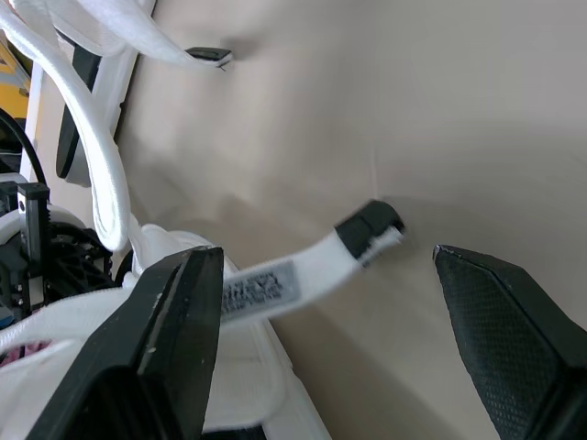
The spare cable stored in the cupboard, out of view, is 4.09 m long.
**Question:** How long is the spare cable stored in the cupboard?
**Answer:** 4.09 m

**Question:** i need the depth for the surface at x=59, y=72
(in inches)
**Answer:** 4.6 inches.

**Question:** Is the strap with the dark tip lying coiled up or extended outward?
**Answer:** Extended outward

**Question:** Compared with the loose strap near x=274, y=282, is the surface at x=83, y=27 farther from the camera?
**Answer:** Yes.

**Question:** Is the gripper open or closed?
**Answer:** Open

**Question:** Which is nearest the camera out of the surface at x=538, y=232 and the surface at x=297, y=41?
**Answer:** The surface at x=538, y=232.

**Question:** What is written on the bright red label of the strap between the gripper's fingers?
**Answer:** The label on that strap is grey, not bright red.

